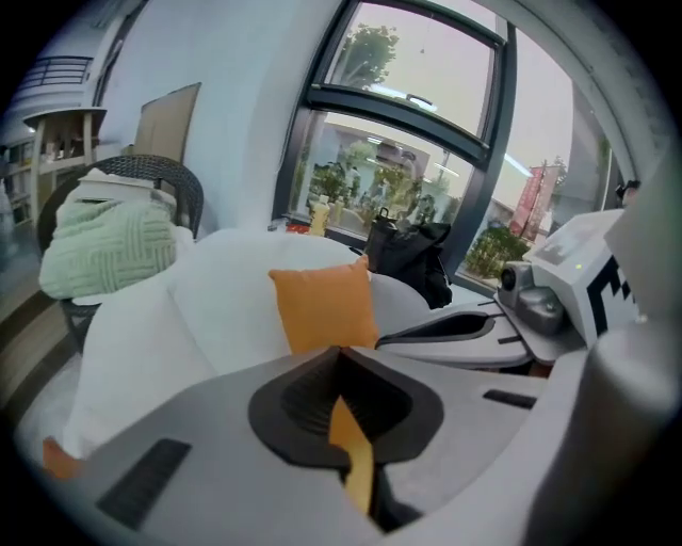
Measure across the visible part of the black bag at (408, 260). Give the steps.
Real size ~ 26.1 cm
Endpoints: (365, 253), (442, 266)
Apparent size = sqrt((442 - 365)**2 + (266 - 253)**2) = 78 px
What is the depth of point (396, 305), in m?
0.401
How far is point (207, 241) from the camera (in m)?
0.264
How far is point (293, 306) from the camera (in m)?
0.253
